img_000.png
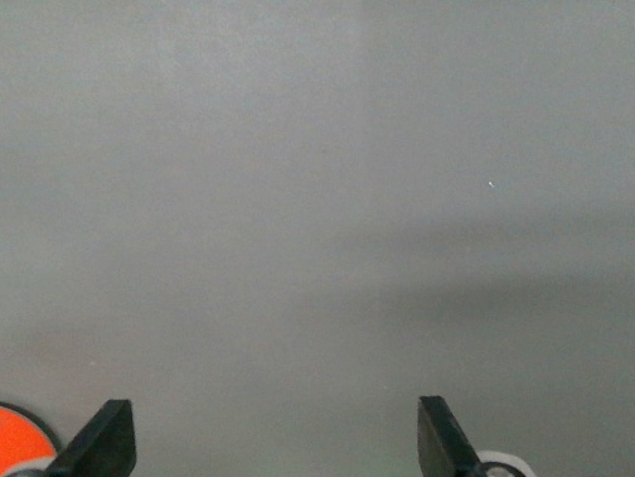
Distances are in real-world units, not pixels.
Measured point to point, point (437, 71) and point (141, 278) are 41.9 cm apart.
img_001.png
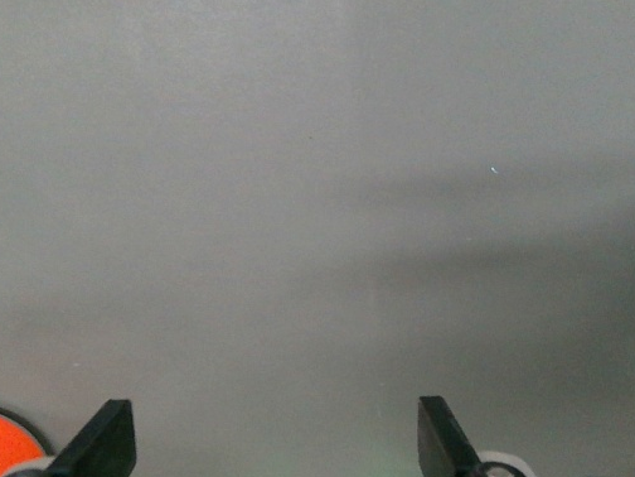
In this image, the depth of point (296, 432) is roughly 61.6 cm.
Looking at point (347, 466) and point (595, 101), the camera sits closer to point (595, 101).
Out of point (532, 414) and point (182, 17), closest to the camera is point (182, 17).
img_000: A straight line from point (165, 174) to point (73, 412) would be 35.8 cm long.
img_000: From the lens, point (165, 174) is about 56.3 cm away.
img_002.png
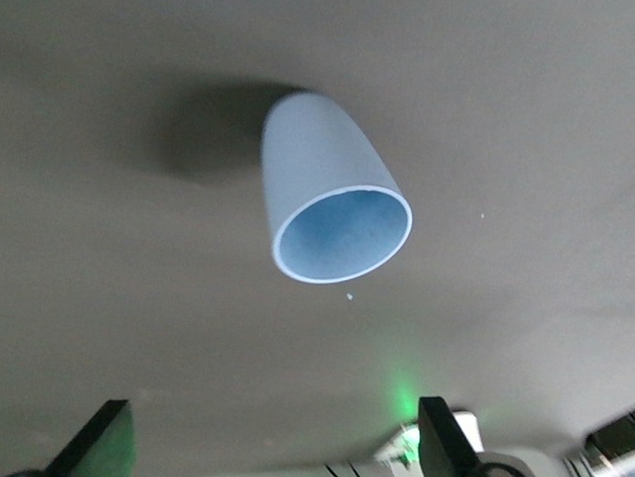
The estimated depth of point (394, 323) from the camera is 53.3 cm.
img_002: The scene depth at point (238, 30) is 26.2 cm.
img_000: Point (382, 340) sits 59.9 cm from the camera.
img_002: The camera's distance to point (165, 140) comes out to 30.0 cm.
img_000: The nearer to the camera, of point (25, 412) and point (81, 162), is point (81, 162).
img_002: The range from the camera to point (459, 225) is 43.0 cm.
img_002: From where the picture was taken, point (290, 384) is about 58.3 cm away.
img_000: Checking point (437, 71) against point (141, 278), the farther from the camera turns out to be point (141, 278).
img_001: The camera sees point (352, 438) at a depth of 61.4 cm.
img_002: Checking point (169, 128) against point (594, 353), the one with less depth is point (169, 128).
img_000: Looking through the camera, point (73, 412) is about 65.2 cm away.
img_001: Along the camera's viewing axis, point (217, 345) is 58.3 cm out.
